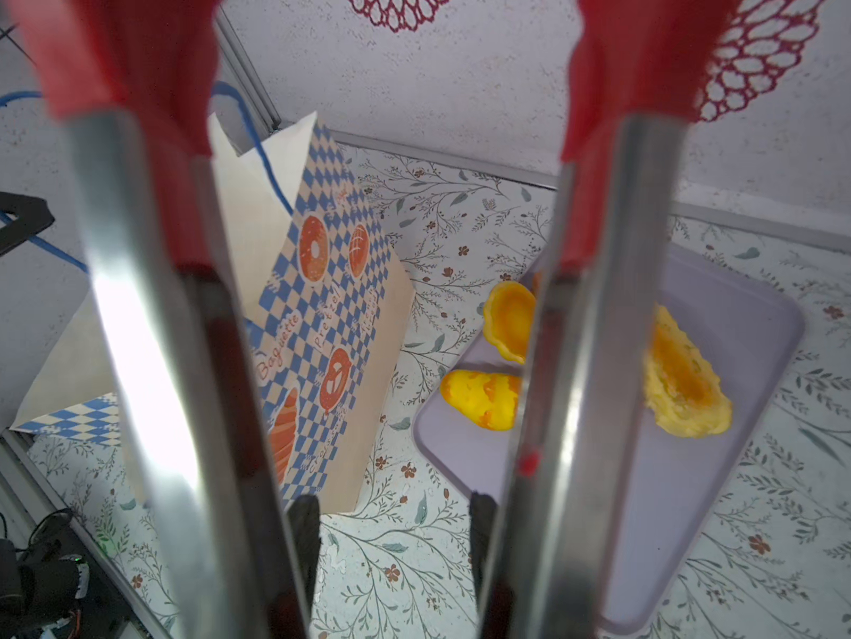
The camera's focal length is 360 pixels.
> Lateral offset, tool tip to the flaky yellow-orange pc located at (x=683, y=381), in centimeters? No need to be exact. Say it as you would aloud.
Right: twenty-eight centimetres
> What forward advance puts the fingertips level with the flaky yellow-orange pc located at (x=683, y=381), in centimeters? No need to be exact. Say it as you would aloud.
Twenty-two centimetres
